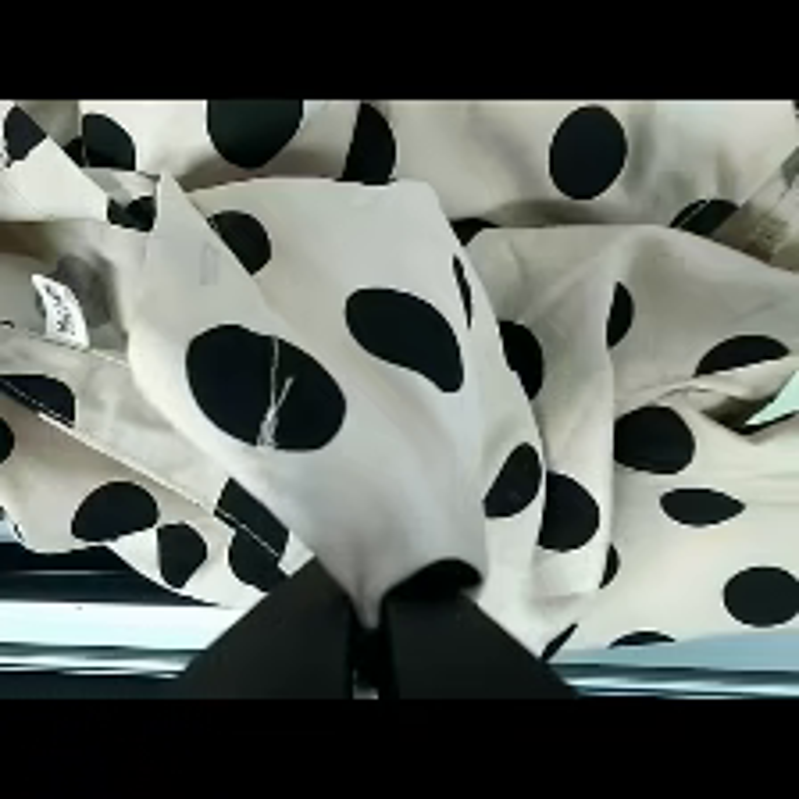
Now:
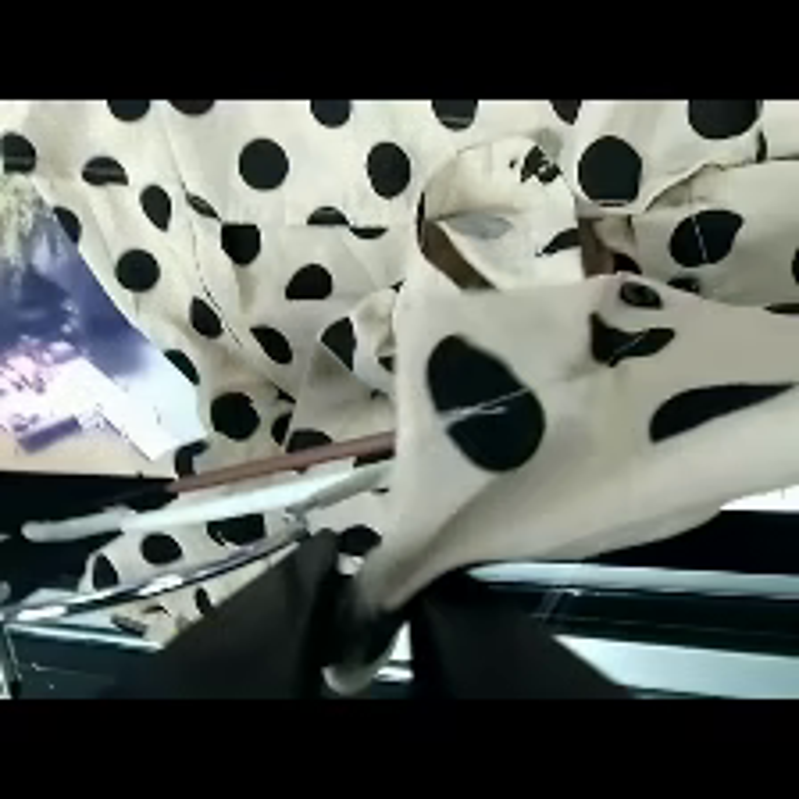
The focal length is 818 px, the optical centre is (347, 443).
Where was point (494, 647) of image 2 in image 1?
on the gripper
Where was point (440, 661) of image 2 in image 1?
on the gripper
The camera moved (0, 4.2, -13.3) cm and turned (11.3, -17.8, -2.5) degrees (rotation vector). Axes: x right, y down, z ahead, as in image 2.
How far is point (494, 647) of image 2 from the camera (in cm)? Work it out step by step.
Match in image 1: it moves with the camera, so can't triangulate
Estimated depth ≈ 13.6 cm
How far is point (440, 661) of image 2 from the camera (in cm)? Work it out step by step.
Match in image 1: it moves with the camera, so can't triangulate
Estimated depth ≈ 15.0 cm
